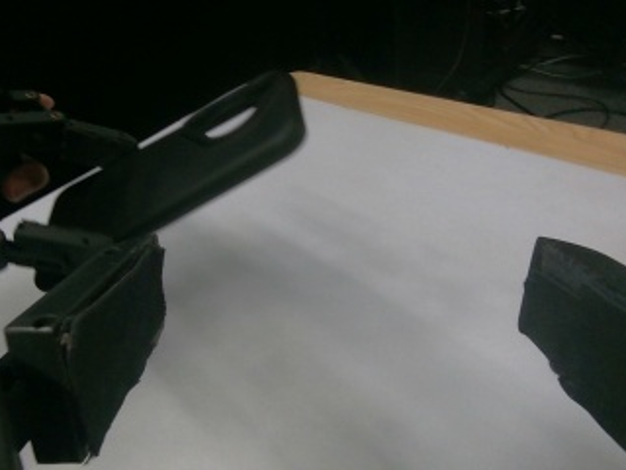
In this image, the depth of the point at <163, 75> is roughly 45 inches.
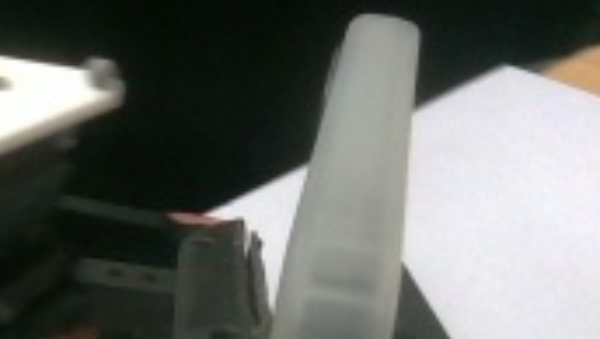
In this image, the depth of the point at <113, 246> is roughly 9 inches.
